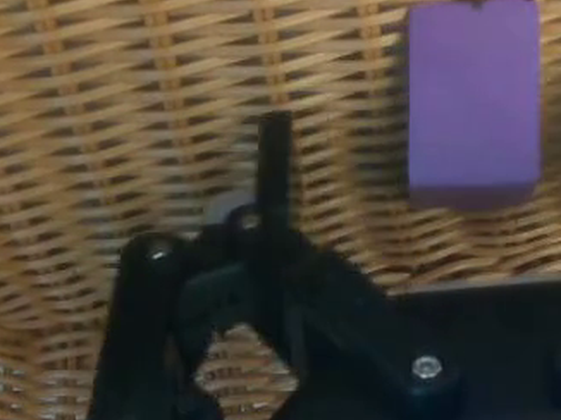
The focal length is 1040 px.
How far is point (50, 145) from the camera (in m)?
0.26
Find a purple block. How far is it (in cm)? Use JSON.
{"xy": [474, 54], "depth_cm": 24.1}
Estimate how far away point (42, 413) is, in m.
0.29
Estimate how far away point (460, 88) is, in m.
0.24
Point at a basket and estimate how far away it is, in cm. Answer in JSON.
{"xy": [14, 62], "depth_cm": 24.9}
